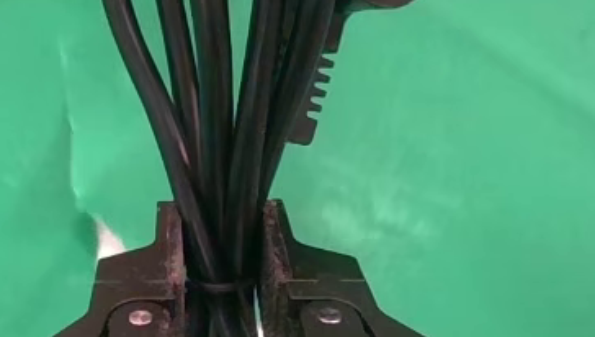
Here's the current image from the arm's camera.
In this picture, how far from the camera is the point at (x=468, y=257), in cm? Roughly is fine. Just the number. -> 36
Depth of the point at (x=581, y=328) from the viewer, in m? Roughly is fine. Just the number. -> 0.36
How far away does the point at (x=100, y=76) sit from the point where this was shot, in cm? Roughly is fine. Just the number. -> 32
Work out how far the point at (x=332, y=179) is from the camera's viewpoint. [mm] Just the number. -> 355
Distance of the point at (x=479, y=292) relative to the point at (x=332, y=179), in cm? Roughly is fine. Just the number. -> 9
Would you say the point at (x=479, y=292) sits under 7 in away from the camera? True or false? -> False.
